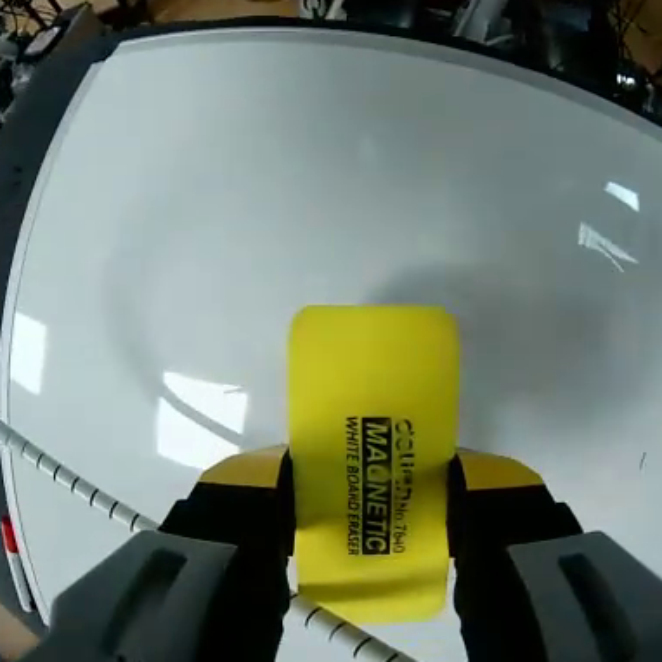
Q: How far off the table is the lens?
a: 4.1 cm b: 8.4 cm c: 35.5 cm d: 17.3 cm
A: d: 17.3 cm
